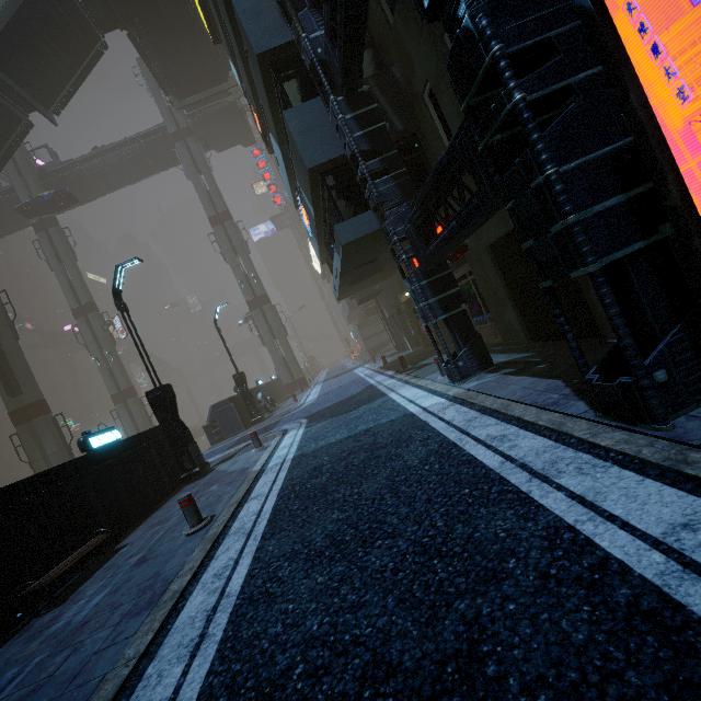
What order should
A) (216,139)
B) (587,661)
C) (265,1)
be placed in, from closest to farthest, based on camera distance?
(587,661) → (265,1) → (216,139)

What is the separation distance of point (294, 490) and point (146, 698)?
3159 mm

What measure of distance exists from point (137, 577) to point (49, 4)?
29677 mm

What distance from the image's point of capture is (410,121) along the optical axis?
857 centimetres

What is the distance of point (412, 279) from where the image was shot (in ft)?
24.2

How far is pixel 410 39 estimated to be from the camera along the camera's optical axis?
754cm

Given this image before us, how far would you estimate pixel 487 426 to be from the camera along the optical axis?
4676 millimetres

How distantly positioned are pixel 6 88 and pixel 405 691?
32.8 meters

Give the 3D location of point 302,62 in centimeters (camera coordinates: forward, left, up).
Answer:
(896, 122, 735)

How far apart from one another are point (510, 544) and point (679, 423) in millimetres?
1779

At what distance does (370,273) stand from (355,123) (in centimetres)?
731

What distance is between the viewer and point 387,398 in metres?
9.86

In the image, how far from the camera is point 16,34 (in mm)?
18781

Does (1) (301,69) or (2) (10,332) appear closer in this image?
(1) (301,69)

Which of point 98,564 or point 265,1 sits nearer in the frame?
point 98,564

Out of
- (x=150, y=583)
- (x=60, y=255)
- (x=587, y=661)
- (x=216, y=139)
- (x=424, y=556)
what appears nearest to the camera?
(x=587, y=661)

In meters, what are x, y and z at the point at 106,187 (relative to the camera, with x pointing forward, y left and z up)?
(38.94, 27.07, 18.07)

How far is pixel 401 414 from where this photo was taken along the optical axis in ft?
24.1

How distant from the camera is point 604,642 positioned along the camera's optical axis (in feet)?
5.28

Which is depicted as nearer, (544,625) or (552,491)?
(544,625)

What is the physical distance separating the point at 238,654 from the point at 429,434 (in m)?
3.60

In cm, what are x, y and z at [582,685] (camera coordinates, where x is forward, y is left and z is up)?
(149, -99, -142)

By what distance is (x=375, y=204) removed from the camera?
7508mm
